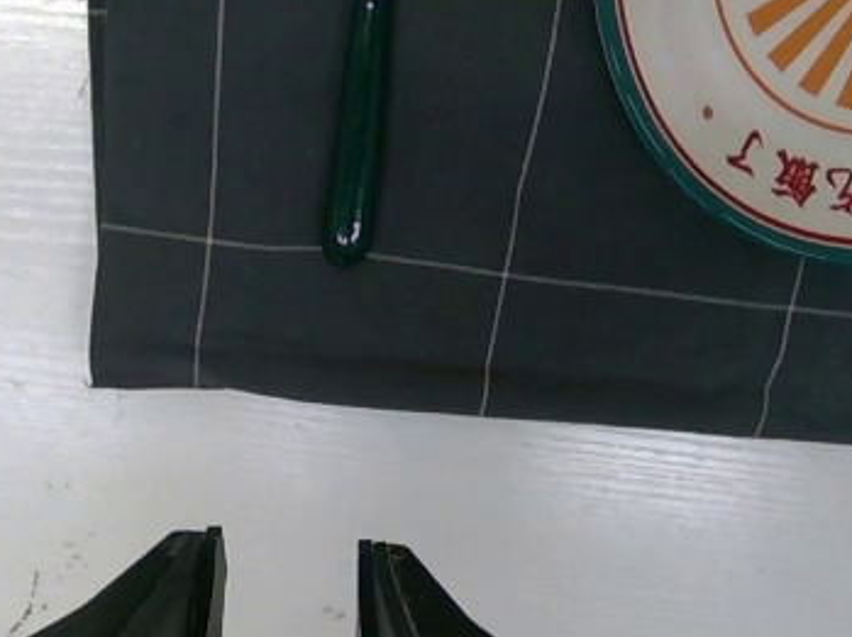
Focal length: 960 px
Q: Lateral offset direction of the green-handled utensil relative to the TCP: left or right?
A: right
Q: The green-handled utensil is how far from the camera? Measure in millimeters.
A: around 287 mm
